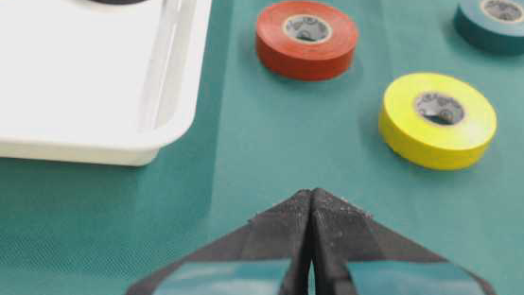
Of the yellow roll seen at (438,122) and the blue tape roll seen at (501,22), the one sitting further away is the blue tape roll.
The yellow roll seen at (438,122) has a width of 7 cm.
